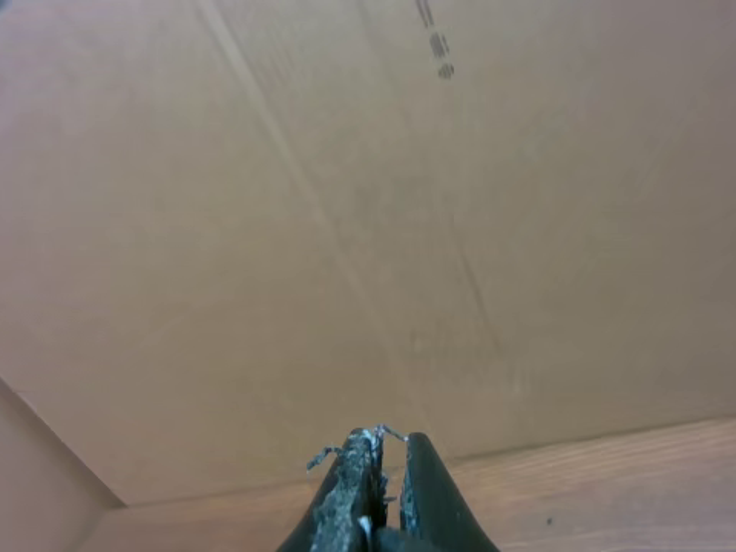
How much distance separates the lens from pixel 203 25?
50.0cm

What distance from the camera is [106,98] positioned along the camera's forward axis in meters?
0.57

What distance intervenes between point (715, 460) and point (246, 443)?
2.201 ft

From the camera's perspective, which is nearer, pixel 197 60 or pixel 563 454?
pixel 197 60

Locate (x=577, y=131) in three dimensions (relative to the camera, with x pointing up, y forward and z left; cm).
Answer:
(14.0, 46.6, -20.2)

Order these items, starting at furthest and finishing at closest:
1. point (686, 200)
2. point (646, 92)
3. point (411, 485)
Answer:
point (686, 200), point (646, 92), point (411, 485)

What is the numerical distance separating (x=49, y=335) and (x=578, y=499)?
80.2 centimetres

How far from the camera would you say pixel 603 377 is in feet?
2.00

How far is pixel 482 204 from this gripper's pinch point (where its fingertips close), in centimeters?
46.2

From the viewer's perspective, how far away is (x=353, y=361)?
68.6cm

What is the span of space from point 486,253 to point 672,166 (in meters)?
0.20

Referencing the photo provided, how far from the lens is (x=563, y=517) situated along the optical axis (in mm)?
594

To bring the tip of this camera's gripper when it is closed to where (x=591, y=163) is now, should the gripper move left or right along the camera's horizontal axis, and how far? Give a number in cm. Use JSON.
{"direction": "right", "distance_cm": 21.6}

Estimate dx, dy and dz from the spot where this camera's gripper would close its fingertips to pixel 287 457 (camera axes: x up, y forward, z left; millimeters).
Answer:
(-263, 732, 137)

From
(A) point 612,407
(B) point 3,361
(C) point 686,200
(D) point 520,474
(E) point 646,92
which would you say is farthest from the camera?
(B) point 3,361

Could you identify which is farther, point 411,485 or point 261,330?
point 261,330

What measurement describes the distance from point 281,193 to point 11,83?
0.33 metres

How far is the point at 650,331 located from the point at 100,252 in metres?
0.71

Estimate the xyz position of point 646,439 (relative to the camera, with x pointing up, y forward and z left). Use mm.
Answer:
(-213, 622, -362)

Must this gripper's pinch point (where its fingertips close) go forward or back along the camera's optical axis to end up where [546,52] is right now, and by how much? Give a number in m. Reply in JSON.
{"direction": "forward", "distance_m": 0.343}

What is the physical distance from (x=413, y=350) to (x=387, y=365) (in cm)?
4.7

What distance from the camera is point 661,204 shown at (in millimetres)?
483

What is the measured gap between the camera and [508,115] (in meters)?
0.47

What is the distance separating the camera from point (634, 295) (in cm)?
54.2

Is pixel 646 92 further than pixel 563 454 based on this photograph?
No

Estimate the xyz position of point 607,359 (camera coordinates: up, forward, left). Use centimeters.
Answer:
(-10.3, 59.3, -29.6)

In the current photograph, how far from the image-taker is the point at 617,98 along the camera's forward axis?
1.453ft
